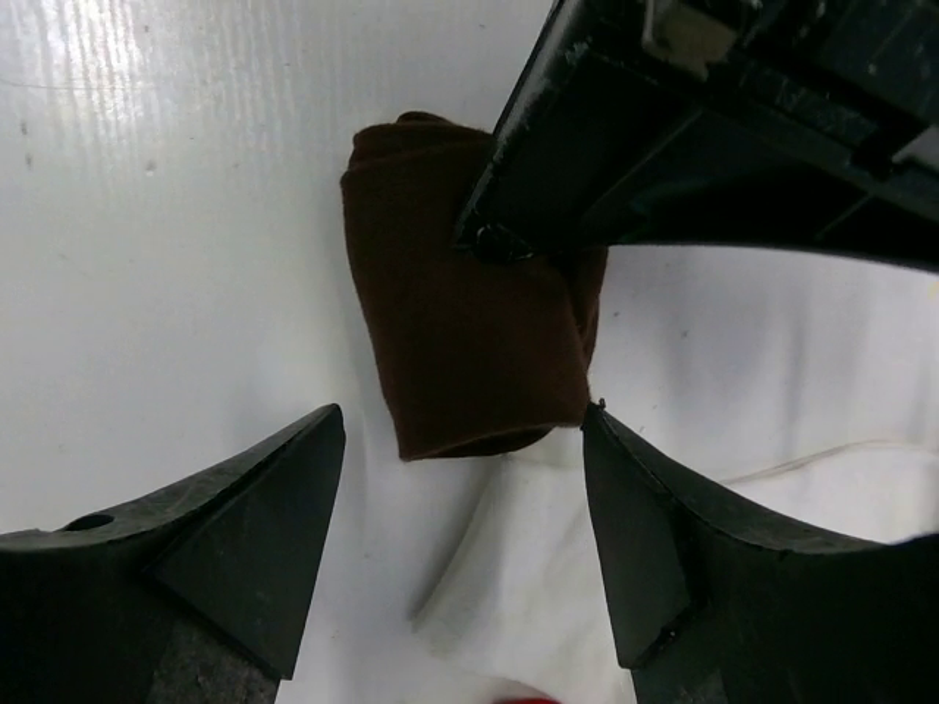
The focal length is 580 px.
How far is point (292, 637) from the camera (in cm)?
11.1
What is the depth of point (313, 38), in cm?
15.9
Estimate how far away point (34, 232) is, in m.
0.147
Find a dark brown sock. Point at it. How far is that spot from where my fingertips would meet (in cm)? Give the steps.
Where the fingertips would meet: pixel (460, 420), depth ≈ 14.9 cm
Dark brown sock: pixel (484, 345), depth ≈ 15.4 cm
Ahead = object depth - fingertip depth = 15.4 - 14.9 = 0.5 cm
Right of the fingertips ≈ 0.6 cm
Down from the fingertips ≈ -1.9 cm
Total distance = sqrt(ahead^2 + right^2 + down^2) = sqrt(0.5^2 + 0.6^2 + (-1.9)^2) = 2.1 cm
